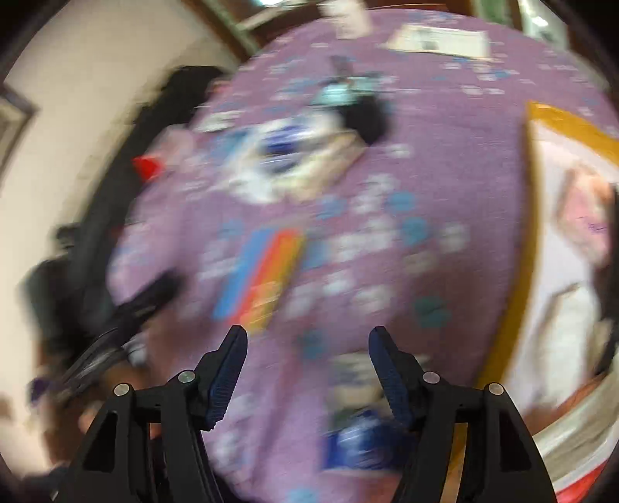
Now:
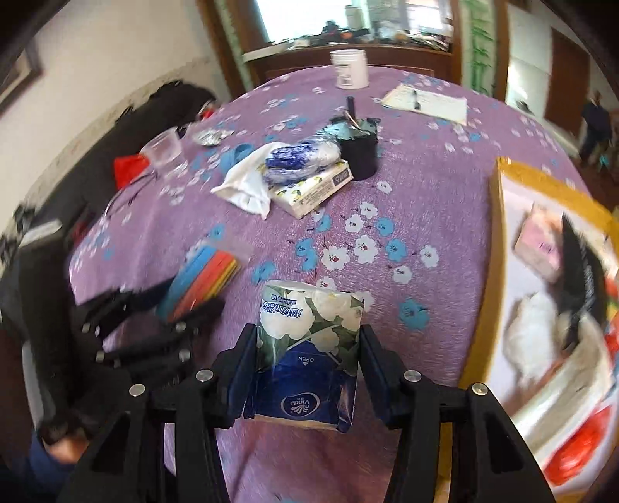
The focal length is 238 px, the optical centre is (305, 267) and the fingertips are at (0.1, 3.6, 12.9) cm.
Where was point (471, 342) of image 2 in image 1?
[493, 342]
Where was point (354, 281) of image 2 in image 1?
[366, 275]
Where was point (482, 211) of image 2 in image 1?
[517, 172]
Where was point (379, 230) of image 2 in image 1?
[395, 207]
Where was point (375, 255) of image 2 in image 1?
[389, 240]
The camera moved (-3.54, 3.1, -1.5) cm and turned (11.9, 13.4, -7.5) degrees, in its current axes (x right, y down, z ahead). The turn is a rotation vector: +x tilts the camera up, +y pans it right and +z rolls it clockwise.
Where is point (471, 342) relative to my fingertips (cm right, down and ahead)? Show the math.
Match in image 1: (493, 342)
Lens distortion: too large to triangulate
Estimated depth ≈ 13.0 cm
Right of the camera ≈ 11.6 cm
Down from the camera ≈ 5.2 cm
Offset = (right, down, depth) − fingertips = (11.6, 5.2, 13.0) − (0.1, 3.6, 12.9) = (11.5, 1.6, 0.1) cm
Between the fingers? no
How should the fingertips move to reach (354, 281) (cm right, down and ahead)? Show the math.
Match in image 1: (366, 275)
Lens distortion: small
Without the rotation = (366, 275) rotated by (-11.9, -13.4, 7.5) degrees = (305, 329)
Parallax in x = 305 − 354 = -49 px
Pixels from centre = 305 − 305 = 0 px
Depth = (focal length × move right − pixels from centre × move ahead) ÷ parallax = (238 × (-3.54) − 0 × (-1.5)) ÷ (-49) = (-842.52 − 0) ÷ (-49) = -842.52 ÷ (-49) = 17.2 cm
Right of the camera = (x − centre x) × depth ÷ focal length = (354 − 305) × 17.2 ÷ 238 = 3.5 cm
Down from the camera = (y − centre y) × depth ÷ focal length = (281 − 267) × 17.2 ÷ 238 = 1.0 cm
Offset = (right, down, depth) − fingertips = (3.5, 1.0, 17.2) − (0.1, 3.6, 12.9) = (3.4, -2.6, 4.3) cm
Between the fingers? no
